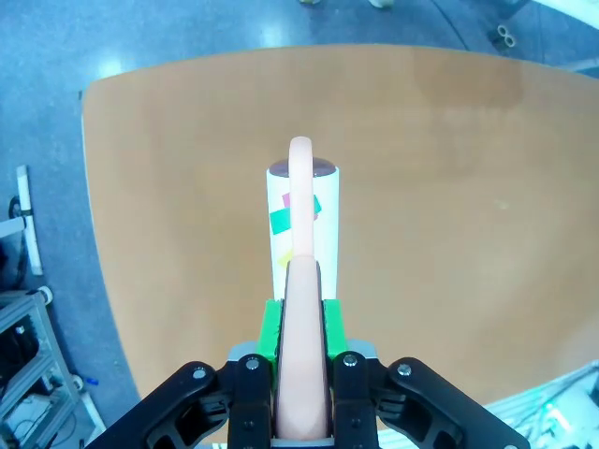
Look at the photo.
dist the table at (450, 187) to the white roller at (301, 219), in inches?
approximately 13.5 inches
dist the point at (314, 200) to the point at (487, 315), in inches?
approximately 17.6 inches
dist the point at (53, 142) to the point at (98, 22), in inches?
approximately 20.9 inches
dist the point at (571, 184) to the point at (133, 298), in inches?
approximately 27.7 inches
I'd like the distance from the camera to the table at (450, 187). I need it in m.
approximately 0.421 meters
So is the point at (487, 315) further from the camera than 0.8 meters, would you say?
no
